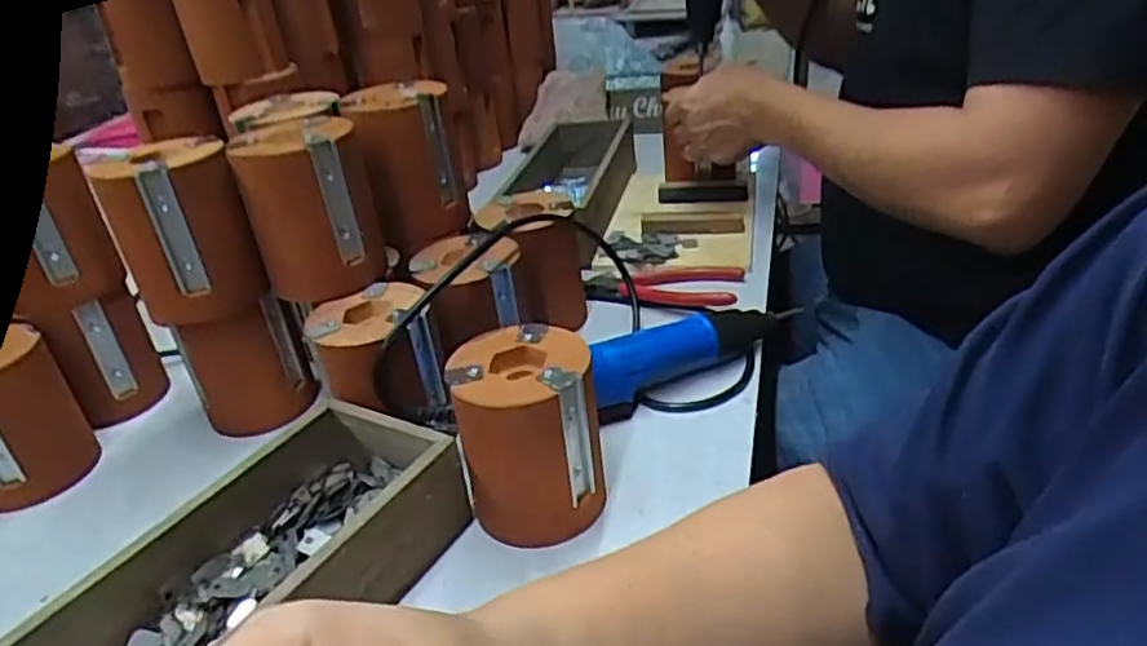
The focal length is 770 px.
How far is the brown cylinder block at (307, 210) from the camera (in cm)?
50.9
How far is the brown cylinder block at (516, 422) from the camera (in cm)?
43.7
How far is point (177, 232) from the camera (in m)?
0.46
